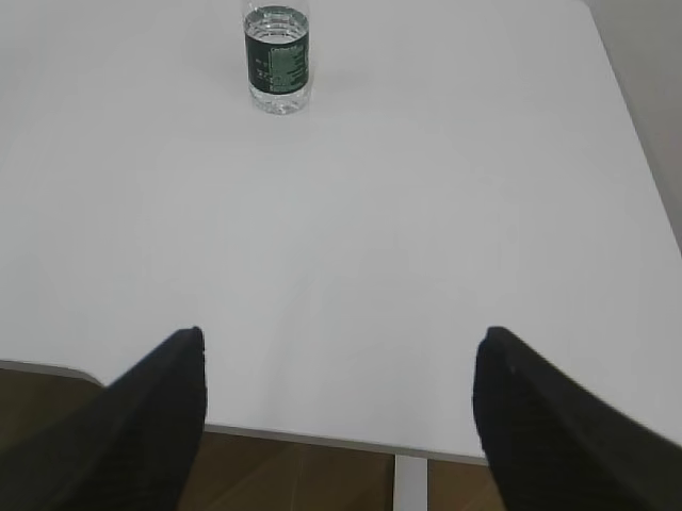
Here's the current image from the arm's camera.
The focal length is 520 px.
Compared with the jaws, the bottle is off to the left.
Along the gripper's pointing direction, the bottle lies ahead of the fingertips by 37.1 cm.
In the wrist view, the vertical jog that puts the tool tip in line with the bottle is 4.9 cm up.
